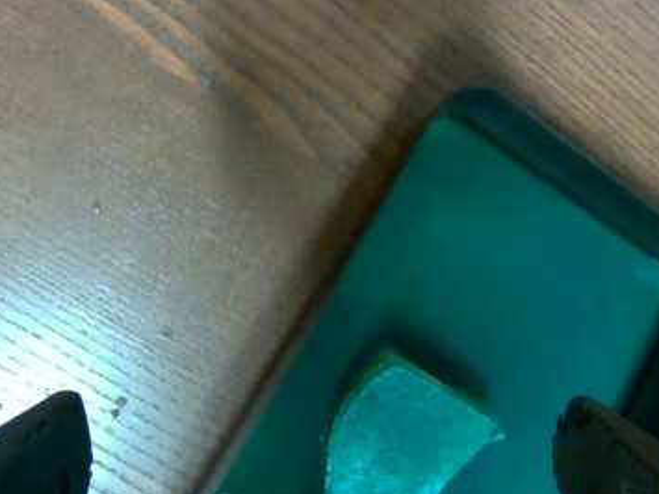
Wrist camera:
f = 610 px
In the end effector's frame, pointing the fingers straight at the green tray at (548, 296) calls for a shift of 12 cm right and 10 cm down.
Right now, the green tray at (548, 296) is 25 cm from the gripper tips.
